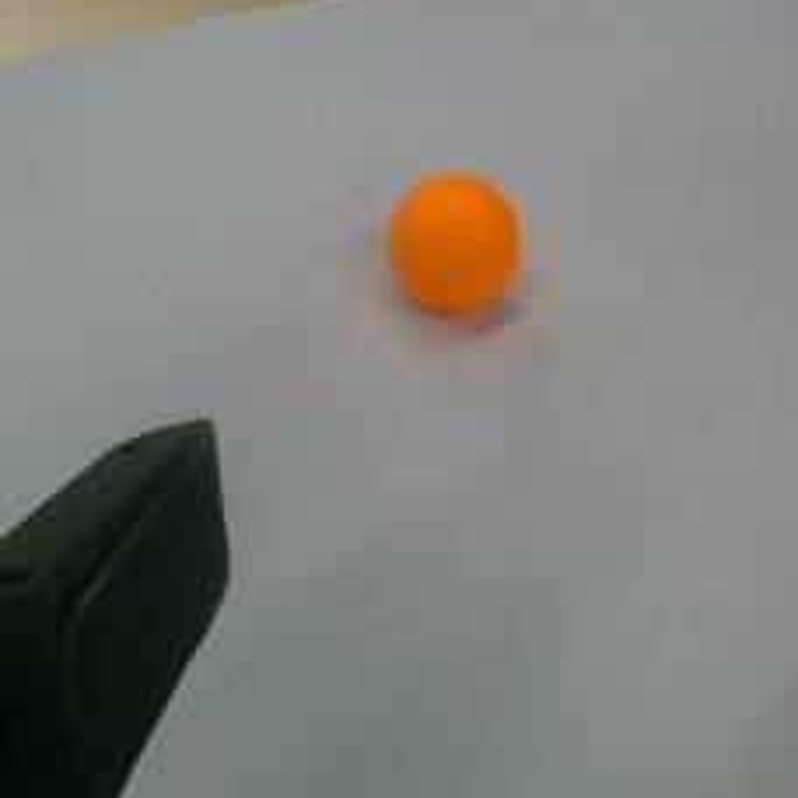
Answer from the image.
Let's figure out how wide the orange ping-pong ball is. (Unit: metres) Just the number. 0.04
